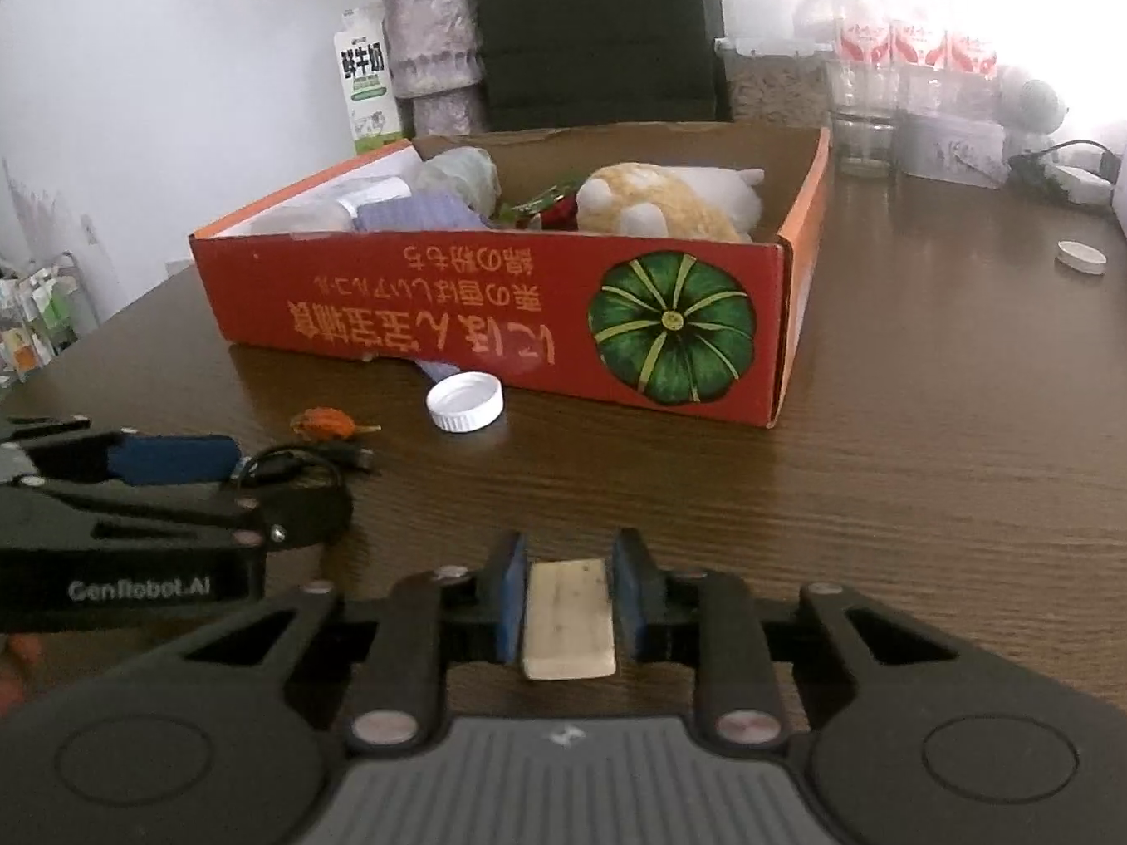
Prompt: If the cream eraser block near <570, 622> is ranked as more distant from the camera than the white ridged bottle cap near <464, 401>, is that ranking wrong or correct?
Response: wrong

Prompt: To bring the camera into contact with one of the white ridged bottle cap near <464, 401> or the cream eraser block near <570, 622>, which needs less travel?
Response: the cream eraser block

Prompt: After turning the picture upside down, would the cream eraser block near <570, 622> end up nearer the top edge than the white ridged bottle cap near <464, 401>?
Response: yes

